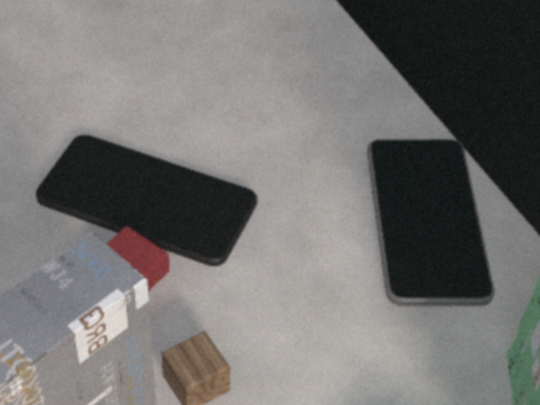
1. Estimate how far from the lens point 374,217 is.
717 millimetres.
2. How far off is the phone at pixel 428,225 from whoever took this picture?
704 millimetres.
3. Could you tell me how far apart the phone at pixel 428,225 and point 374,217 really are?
38 millimetres.
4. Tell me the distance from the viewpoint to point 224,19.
847 millimetres.
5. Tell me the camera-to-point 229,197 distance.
712 millimetres.
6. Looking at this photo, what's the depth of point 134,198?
707 millimetres.
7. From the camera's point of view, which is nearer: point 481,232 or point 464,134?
Point 481,232.
